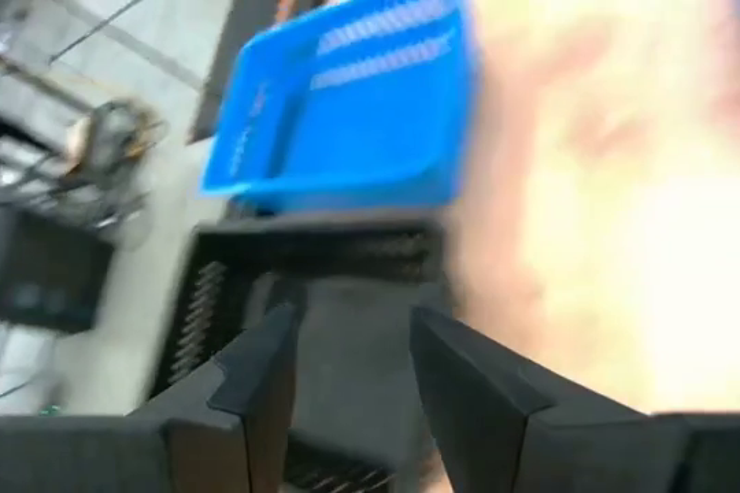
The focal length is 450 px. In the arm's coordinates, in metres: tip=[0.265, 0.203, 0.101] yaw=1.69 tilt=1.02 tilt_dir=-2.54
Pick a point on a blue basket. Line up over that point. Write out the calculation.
Blue basket: at (347, 108)
Spot straight below the gripper: (494, 394)
Offset right in the picture ≈ -0.052 m
Offset up in the picture ≈ 0.181 m
Picture right, in the arm's axes = (cos(yaw), sin(yaw)) = (cos(1.69), sin(1.69)) = (-0.119, 0.993)
Picture up, in the arm's axes = (-sin(yaw), cos(yaw)) = (-0.993, -0.119)
Move = offset right · picture right + offset up · picture up = -0.052 · (-0.119, 0.993) + 0.181 · (-0.993, -0.119) = (-0.174, -0.073) m
Target = tip + move = (0.265, 0.203) + (-0.174, -0.073) = (0.091, 0.130) m
Distance to move = √((-0.174)² + (-0.073)²) = 0.189 m
Lined up already (within 0.02 m)? 0.189 ≥ 0.02, so no
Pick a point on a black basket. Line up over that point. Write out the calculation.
Black basket: at (256, 262)
Spot straight below the gripper: (494, 394)
Offset right in the picture ≈ -0.113 m
Offset up in the picture ≈ 0.086 m
Picture right, in the arm's axes = (cos(yaw), sin(yaw)) = (cos(1.69), sin(1.69)) = (-0.119, 0.993)
Picture up, in the arm's axes = (-sin(yaw), cos(yaw)) = (-0.993, -0.119)
Move = offset right · picture right + offset up · picture up = -0.113 · (-0.119, 0.993) + 0.086 · (-0.993, -0.119) = (-0.072, -0.122) m
Target = tip + move = (0.265, 0.203) + (-0.072, -0.122) = (0.193, 0.081) m
Distance to move = √((-0.072)² + (-0.122)²) = 0.142 m
Lined up already (within 0.02 m)? 0.142 ≥ 0.02, so no
